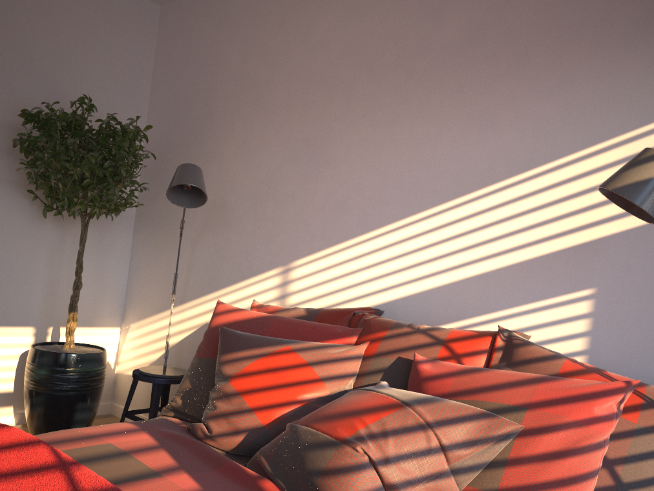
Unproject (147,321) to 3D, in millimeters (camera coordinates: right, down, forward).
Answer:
(-1217, 518, 3862)

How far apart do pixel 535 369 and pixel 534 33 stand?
1.40m

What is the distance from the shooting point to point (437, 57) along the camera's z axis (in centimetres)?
271

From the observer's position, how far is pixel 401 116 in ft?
9.15

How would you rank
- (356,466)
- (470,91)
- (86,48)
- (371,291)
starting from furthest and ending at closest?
(86,48) > (371,291) > (470,91) > (356,466)

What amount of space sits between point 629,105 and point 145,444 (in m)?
2.09

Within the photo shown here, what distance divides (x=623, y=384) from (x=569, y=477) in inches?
13.0

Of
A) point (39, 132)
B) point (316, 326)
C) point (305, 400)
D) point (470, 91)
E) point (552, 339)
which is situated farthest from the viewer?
point (39, 132)

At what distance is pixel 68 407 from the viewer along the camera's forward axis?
3.19 m

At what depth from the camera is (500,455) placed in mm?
1549

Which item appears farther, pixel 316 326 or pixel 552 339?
pixel 316 326

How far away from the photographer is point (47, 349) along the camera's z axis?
3.30 m

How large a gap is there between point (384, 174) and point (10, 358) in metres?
2.53

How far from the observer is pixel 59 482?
1228mm

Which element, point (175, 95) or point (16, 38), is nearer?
point (16, 38)

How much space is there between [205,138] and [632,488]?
300 cm

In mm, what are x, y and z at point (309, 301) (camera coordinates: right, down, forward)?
(-90, 293, 3004)

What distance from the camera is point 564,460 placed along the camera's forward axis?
1490 mm

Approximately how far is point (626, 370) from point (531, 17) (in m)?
1.48

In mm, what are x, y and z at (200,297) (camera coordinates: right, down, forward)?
(-791, 327, 3554)

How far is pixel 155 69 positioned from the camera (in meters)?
4.13

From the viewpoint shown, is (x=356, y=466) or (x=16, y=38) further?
(x=16, y=38)

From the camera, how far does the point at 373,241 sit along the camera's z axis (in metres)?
2.80
